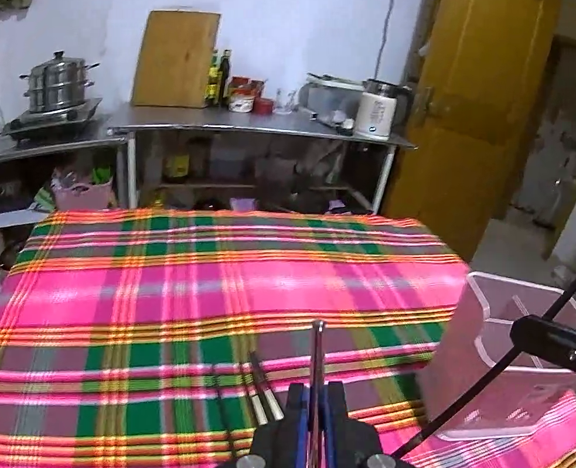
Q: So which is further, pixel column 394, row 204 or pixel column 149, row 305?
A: pixel column 394, row 204
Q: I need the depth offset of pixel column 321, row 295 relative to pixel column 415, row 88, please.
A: -3.4 feet
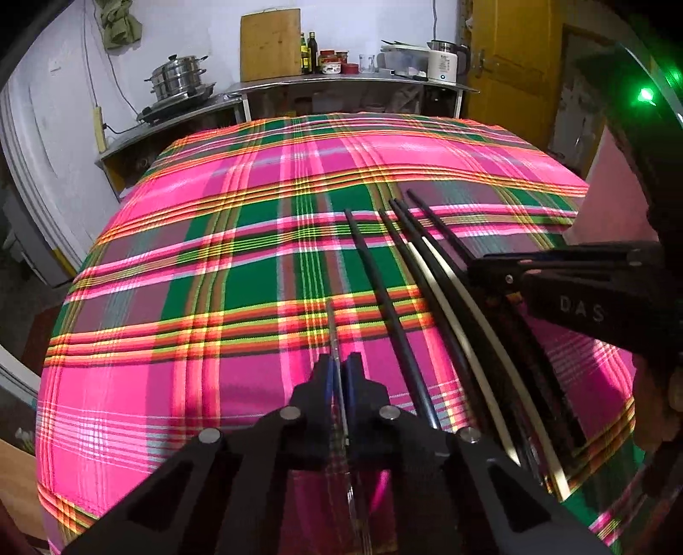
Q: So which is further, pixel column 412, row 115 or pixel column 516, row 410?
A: pixel column 412, row 115
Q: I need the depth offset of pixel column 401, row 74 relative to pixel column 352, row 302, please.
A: 2.7 feet
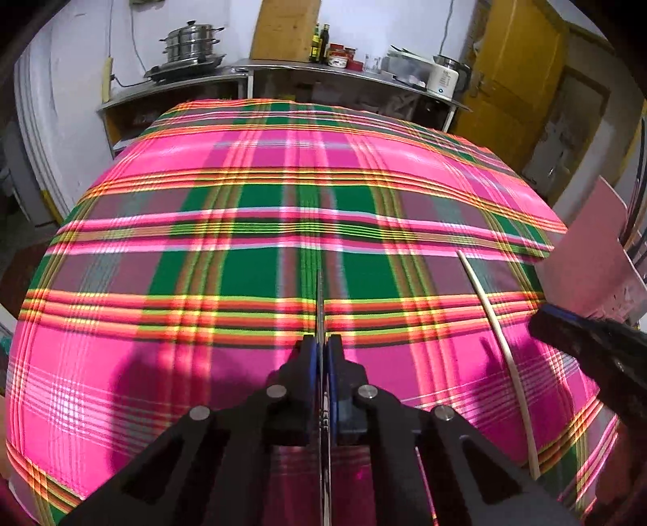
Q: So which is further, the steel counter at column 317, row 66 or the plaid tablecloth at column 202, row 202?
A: the steel counter
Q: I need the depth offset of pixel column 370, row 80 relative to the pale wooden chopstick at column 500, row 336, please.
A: 2.2 feet
